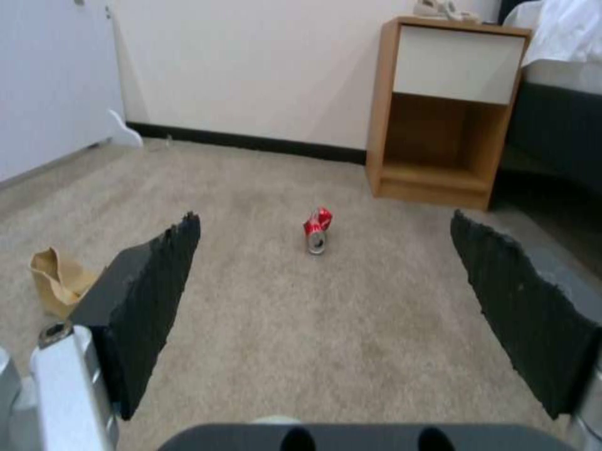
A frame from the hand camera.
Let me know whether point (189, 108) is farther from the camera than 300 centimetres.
No

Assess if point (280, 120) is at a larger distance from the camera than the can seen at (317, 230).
Yes

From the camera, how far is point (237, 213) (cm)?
91.2 centimetres

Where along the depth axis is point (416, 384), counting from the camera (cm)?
49.7 centimetres

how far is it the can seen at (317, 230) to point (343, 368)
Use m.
0.294 metres

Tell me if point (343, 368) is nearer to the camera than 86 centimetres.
Yes

